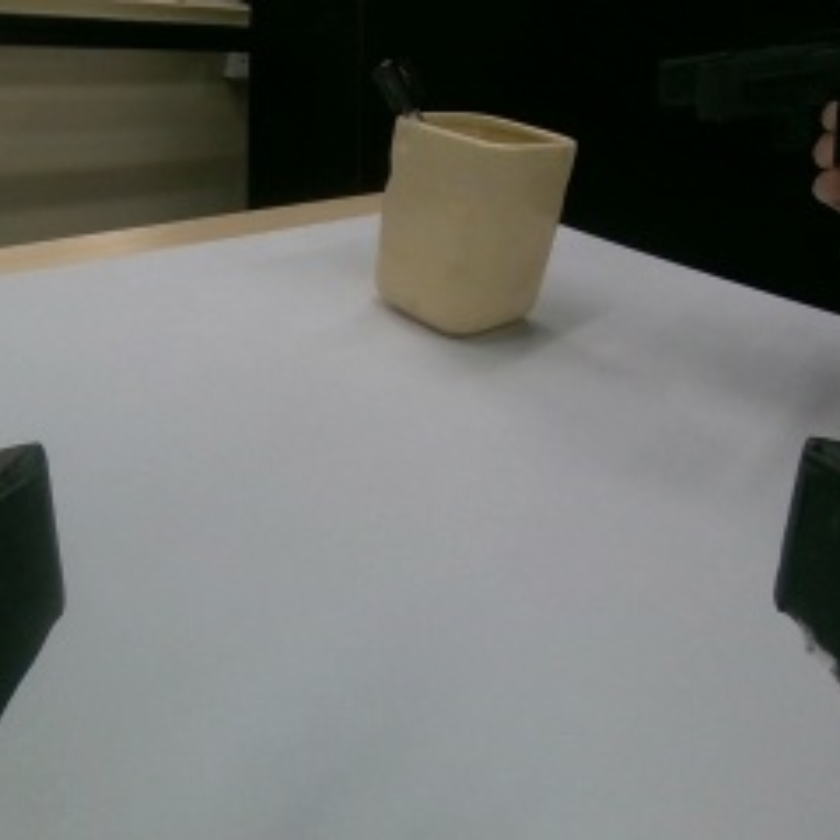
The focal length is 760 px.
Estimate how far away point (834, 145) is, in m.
0.343
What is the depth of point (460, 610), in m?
0.250
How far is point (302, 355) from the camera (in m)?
0.399
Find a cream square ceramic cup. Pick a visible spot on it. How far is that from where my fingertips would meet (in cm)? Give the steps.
Where the fingertips would meet: pixel (413, 465), depth ≈ 11.2 cm
Cream square ceramic cup: pixel (481, 166), depth ≈ 38.6 cm
Ahead = object depth - fingertip depth = 38.6 - 11.2 = 27.4 cm
Right of the fingertips ≈ 6.1 cm
Down from the fingertips ≈ -13.6 cm
Straight-line distance = √(ahead² + right² + down²) = √(27.4² + 6.1² + (-13.6)²) = 31.2 cm
